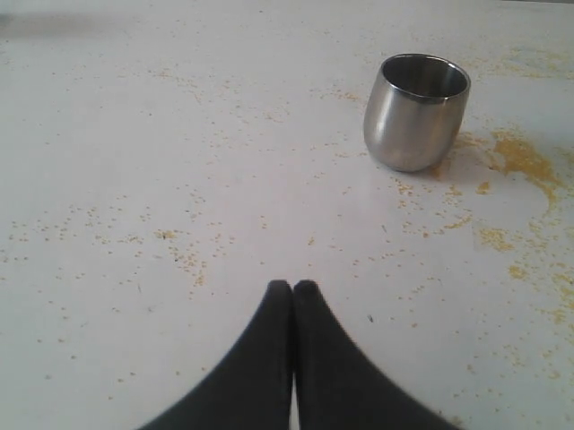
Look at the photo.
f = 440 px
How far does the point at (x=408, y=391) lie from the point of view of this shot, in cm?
22.7

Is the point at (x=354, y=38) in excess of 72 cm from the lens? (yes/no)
No

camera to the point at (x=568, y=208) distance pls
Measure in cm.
34.0

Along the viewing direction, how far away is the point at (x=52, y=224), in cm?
29.6

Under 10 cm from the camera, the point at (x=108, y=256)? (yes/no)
No

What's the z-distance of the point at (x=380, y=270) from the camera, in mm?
285

